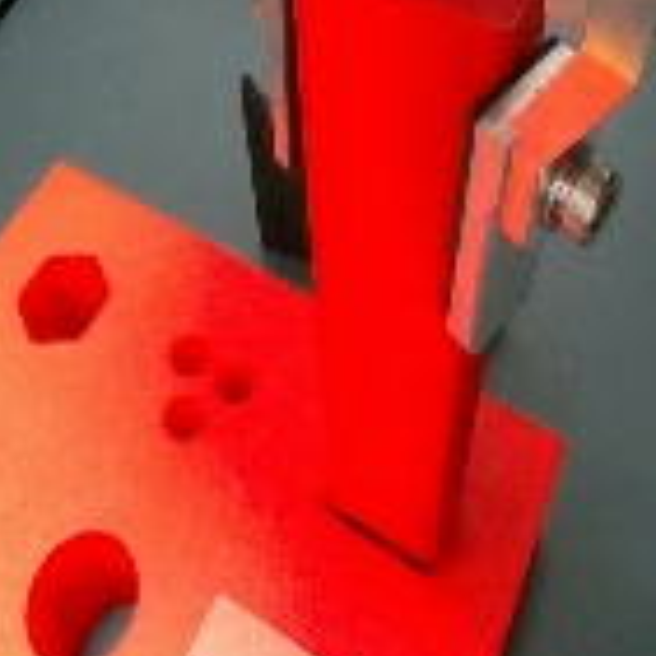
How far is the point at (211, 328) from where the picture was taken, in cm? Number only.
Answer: 27.6
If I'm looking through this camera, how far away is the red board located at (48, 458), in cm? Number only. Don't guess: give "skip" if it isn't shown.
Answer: 25.5
